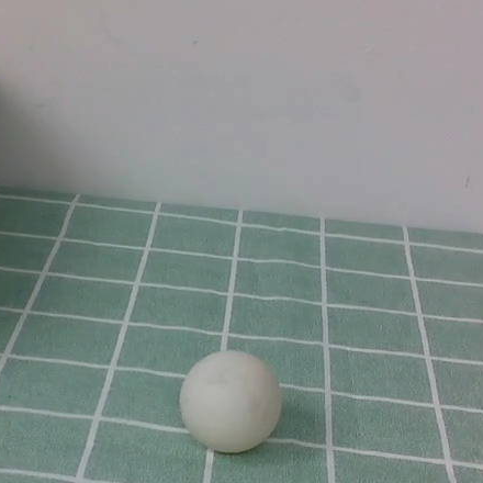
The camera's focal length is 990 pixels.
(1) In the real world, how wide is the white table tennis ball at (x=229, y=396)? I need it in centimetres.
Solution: 4.0 cm
